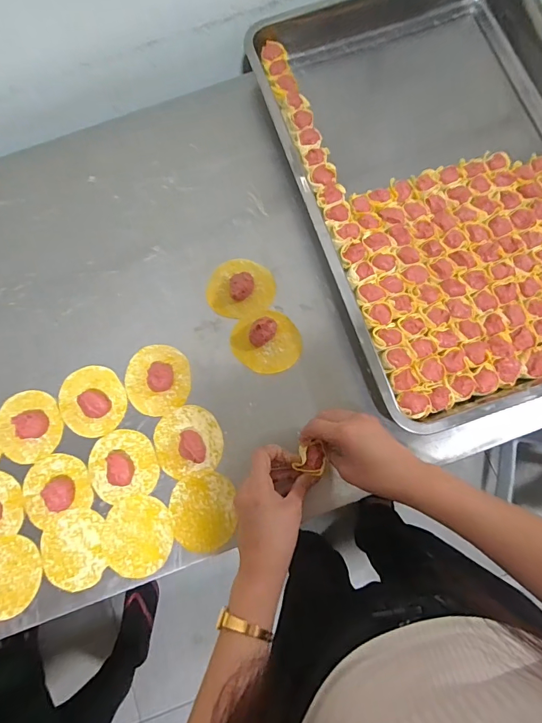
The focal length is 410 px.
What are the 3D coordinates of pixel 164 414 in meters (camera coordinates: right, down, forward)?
(-0.128, 0.064, 0.496)

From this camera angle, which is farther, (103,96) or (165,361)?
(103,96)

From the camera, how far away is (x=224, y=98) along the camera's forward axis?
2.010 ft

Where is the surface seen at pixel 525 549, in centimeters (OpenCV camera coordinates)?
(19.8, 14.6, 31.9)

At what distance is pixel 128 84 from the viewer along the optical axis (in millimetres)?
603

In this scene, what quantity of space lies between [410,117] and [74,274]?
0.619m

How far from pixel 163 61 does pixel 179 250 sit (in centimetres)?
28.6

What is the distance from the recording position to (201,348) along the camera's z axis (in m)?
0.515

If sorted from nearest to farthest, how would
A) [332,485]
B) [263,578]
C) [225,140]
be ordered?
[263,578]
[332,485]
[225,140]

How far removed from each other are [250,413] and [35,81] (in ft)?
1.853

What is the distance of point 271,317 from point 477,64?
513 mm

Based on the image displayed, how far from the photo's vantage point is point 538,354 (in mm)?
465

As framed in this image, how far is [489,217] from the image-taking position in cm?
50.7

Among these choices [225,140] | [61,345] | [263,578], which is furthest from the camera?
[225,140]

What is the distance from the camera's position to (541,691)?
6.76 inches

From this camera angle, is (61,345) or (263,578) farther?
(61,345)

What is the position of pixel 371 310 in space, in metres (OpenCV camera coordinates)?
(0.118, -0.061, 0.484)

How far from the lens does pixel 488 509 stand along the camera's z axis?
13.54 inches

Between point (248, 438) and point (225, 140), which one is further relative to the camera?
point (225, 140)

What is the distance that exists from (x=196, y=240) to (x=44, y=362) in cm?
25.4

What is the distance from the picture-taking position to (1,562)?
18.42 inches

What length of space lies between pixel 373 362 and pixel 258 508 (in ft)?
0.651

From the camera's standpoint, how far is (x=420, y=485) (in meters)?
0.374
